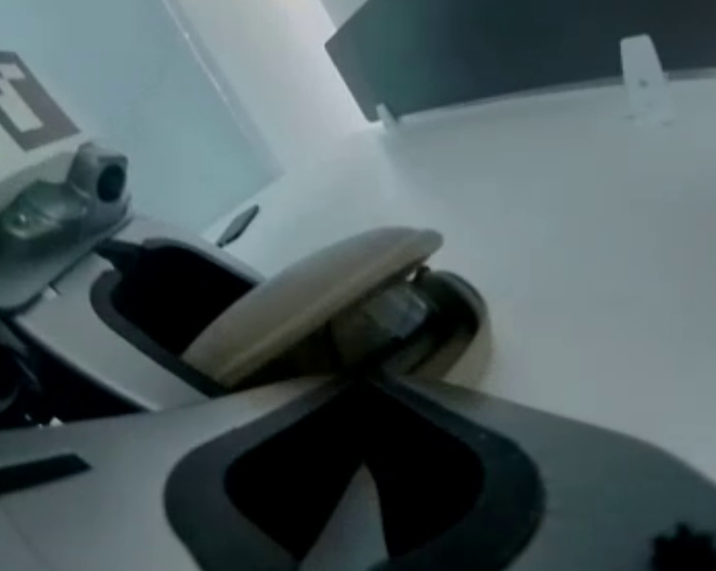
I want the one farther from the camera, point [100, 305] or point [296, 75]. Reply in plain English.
Of point [100, 305] and point [296, 75], the one with the larger depth is point [296, 75].

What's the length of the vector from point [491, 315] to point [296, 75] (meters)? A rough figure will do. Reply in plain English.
The vector from point [491, 315] to point [296, 75] has a length of 0.97 meters.

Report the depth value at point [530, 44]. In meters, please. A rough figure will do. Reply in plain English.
Along the camera's viewing axis, point [530, 44] is 0.28 meters out.

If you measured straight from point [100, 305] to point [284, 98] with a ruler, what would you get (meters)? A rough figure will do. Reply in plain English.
A straight line from point [100, 305] to point [284, 98] would be 0.96 meters long.

